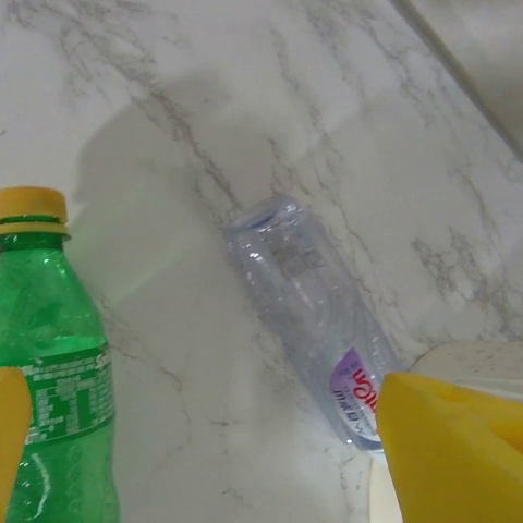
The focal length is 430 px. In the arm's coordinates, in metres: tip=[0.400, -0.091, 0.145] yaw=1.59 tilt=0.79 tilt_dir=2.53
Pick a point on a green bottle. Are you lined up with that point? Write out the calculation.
Green bottle: pixel (34, 320)
Going straight down, the gripper lands at: (100, 353)
Offset right in the image ≈ -0.023 m
Offset up in the image ≈ 0.011 m
Image right, in the arm's axes = (cos(yaw), sin(yaw)) = (cos(1.59), sin(1.59)) = (-0.019, 1.000)
Image up, in the arm's axes = (-sin(yaw), cos(yaw)) = (-1.000, -0.019)
Move = offset right × image right + offset up × image up = -0.023 × (-0.019, 1.000) + 0.011 × (-1.000, -0.019) = (-0.011, -0.023) m
Target = tip + move = (0.400, -0.091) + (-0.011, -0.023) = (0.389, -0.114) m
Distance to move = √((-0.011)² + (-0.023)²) = 0.025 m
Lined up (within 0.02 m)? 0.025 ≥ 0.02, so no
